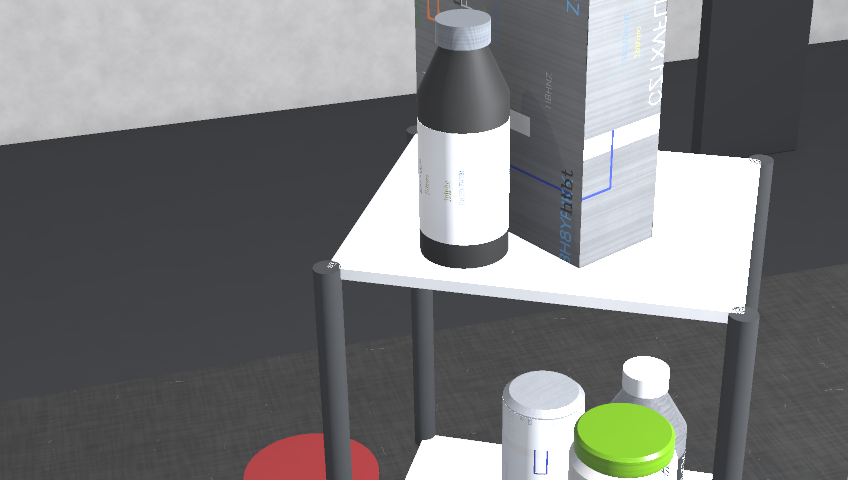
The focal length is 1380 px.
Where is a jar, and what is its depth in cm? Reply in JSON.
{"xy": [622, 445], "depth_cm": 82.4}
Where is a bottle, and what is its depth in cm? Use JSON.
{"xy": [463, 146], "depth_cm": 74.0}
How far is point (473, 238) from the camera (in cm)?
76.7
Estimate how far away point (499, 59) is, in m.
0.771
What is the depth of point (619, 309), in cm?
74.4
